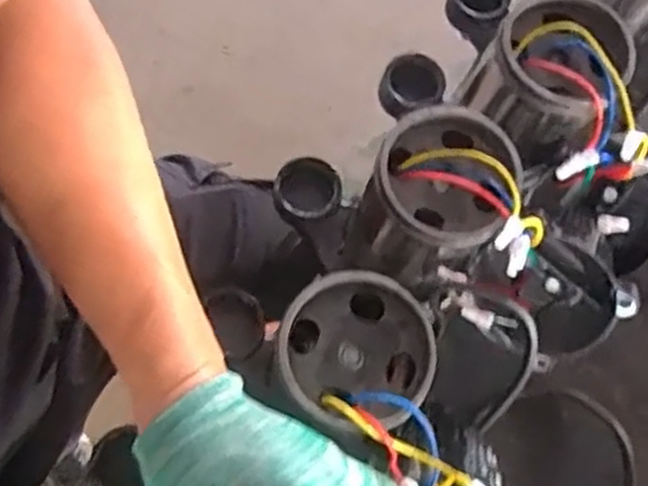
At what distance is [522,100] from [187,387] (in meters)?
0.306

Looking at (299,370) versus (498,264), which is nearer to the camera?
(299,370)

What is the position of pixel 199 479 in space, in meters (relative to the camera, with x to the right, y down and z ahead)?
(-0.058, 0.109, 0.346)

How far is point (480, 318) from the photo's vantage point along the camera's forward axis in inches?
19.35

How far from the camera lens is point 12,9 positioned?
345 mm

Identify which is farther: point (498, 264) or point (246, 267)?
point (246, 267)

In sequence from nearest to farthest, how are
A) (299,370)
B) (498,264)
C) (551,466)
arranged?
(299,370) < (498,264) < (551,466)

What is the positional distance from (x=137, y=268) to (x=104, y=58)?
0.109m

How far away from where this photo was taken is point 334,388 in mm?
433

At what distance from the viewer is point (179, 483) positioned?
351 millimetres

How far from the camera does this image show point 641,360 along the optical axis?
637 millimetres

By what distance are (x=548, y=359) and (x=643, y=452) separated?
177mm

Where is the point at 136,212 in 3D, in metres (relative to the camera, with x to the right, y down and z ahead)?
(-0.096, -0.016, 0.374)

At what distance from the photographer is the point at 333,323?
45.6 cm

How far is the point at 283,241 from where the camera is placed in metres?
0.651

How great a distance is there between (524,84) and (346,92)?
1679 millimetres

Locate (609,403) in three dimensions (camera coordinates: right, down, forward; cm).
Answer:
(23.4, 13.1, 63.2)

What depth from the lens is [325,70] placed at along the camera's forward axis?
2203mm

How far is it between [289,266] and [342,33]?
5.513ft

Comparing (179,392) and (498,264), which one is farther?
(498,264)

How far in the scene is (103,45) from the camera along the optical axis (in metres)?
0.372

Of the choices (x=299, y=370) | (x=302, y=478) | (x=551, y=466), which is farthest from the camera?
(x=551, y=466)

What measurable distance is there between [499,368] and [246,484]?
31.0 centimetres
